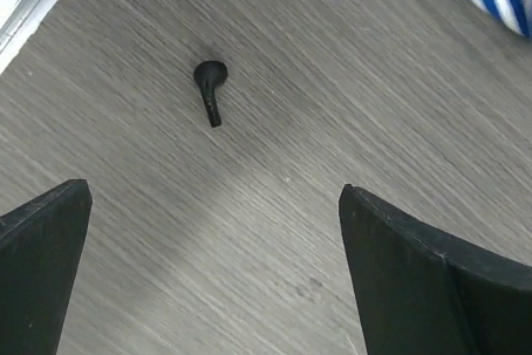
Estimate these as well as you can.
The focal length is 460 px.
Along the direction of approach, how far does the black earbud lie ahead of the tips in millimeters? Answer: about 78 mm
